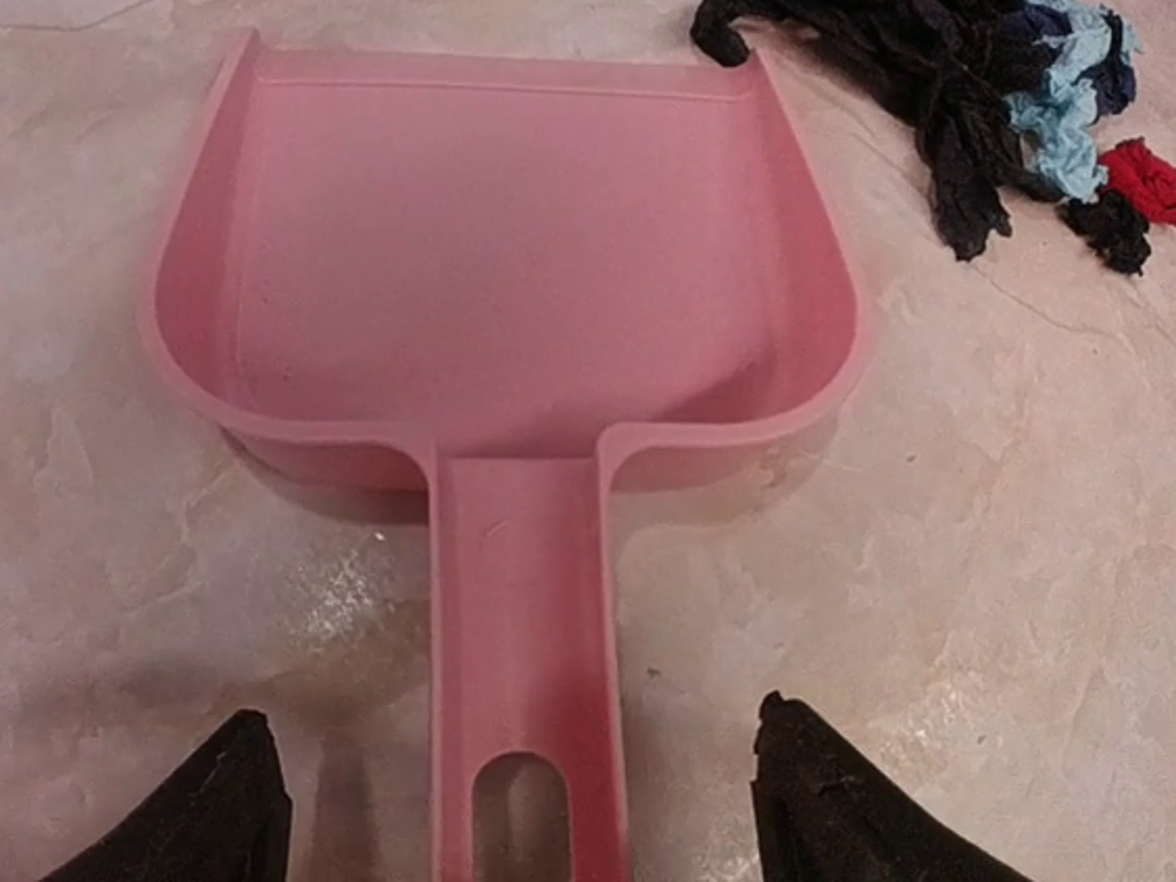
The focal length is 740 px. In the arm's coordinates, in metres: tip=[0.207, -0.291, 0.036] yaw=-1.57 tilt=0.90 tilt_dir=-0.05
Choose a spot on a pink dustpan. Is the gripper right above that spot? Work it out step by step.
Pink dustpan: pixel (516, 288)
Spot straight below the gripper: (518, 746)
Error right in the image ≈ 0.003 m
Error up in the image ≈ 0.092 m
Image right, in the arm's axes = (cos(yaw), sin(yaw)) = (cos(-1.57), sin(-1.57)) = (0.001, -1.000)
Image up, in the arm's axes = (-sin(yaw), cos(yaw)) = (1.000, 0.001)
Move = error right × image right + error up × image up = 0.003 × (0.001, -1.000) + 0.092 × (1.000, 0.001) = (0.092, -0.003) m
Goal = tip + move = (0.207, -0.291) + (0.092, -0.003) = (0.299, -0.294) m
Distance to move = √(0.092² + (-0.003)²) = 0.092 m
Lined up (within 0.02 m)? 0.092 ≥ 0.02, so no
